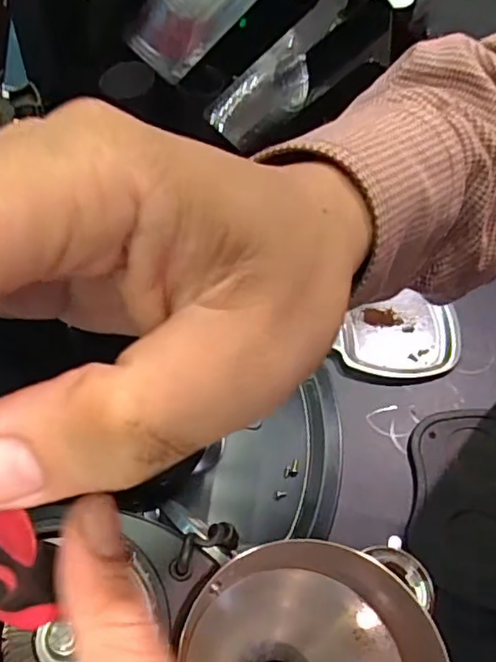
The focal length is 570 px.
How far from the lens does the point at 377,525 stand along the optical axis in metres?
0.564

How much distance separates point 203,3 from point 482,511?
0.545 metres

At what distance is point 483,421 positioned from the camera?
2.038ft

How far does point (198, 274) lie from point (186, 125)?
722mm

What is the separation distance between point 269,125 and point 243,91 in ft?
0.144

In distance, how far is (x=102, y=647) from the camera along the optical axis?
0.398ft

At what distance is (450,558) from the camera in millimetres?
542

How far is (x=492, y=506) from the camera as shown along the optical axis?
0.571m

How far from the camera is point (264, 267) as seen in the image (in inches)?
4.69

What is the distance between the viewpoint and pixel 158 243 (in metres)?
0.107

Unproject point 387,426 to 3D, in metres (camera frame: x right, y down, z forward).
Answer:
(0.146, 0.107, 0.624)

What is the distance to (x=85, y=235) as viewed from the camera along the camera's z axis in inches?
3.77

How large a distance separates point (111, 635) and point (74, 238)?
0.298ft

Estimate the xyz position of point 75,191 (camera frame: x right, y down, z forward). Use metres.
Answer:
(-0.028, -0.022, 0.094)

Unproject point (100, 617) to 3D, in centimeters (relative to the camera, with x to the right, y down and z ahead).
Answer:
(-3.5, 6.8, 12.4)

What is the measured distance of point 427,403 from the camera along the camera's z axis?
0.643 meters
